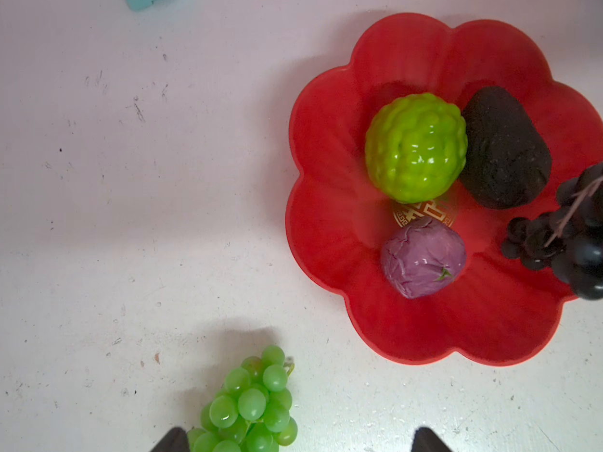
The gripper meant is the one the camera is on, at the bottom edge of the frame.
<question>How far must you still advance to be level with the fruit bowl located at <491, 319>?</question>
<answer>Around 14.7 cm forward.</answer>
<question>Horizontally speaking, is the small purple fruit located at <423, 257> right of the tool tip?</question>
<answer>Yes.</answer>
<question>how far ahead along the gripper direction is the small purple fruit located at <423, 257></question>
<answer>14.5 cm ahead.</answer>
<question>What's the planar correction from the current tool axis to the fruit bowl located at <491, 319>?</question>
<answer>You'd move 15.3 cm to the right and 6.3 cm down.</answer>
